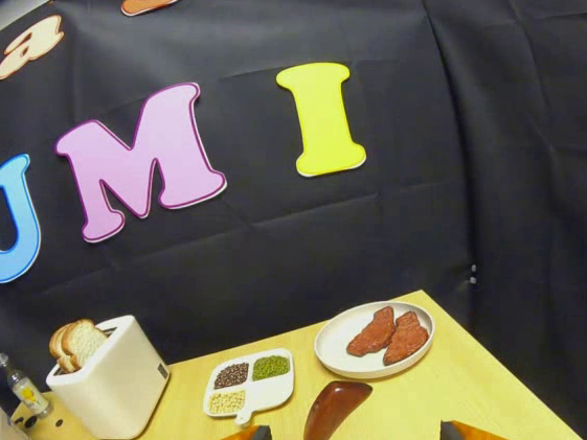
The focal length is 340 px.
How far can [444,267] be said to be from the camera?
0.807 m

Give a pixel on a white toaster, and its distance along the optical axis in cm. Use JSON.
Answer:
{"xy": [109, 385], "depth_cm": 40.6}

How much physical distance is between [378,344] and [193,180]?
0.515 metres

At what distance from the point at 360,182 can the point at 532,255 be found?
0.447 m

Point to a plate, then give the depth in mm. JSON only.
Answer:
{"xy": [374, 338], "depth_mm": 491}

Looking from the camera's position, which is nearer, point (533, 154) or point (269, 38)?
point (533, 154)

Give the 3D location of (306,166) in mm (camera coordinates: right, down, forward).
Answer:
(24, -132, 726)

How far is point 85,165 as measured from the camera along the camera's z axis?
25.46 inches

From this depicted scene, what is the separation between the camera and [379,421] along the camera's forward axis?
0.326 m

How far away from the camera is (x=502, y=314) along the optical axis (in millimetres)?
737

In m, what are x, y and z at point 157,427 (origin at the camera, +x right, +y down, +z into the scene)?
(-0.246, 0.364, 0.420)

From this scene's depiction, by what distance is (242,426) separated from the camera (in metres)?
0.382

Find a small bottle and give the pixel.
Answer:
(21, 385)

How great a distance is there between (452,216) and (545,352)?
1.567 ft

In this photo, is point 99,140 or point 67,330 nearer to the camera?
point 67,330

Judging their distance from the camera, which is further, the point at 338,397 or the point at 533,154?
the point at 533,154

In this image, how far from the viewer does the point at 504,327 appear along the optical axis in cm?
73.3

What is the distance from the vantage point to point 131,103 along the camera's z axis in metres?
0.648

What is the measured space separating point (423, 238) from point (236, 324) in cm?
50.8

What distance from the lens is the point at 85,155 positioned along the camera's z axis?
25.35 inches
